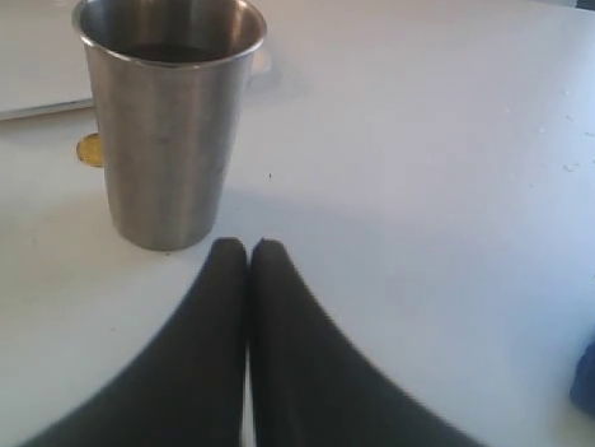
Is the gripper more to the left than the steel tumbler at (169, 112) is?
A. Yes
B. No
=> B
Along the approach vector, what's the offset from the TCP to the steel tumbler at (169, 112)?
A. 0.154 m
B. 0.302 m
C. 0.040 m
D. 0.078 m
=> A
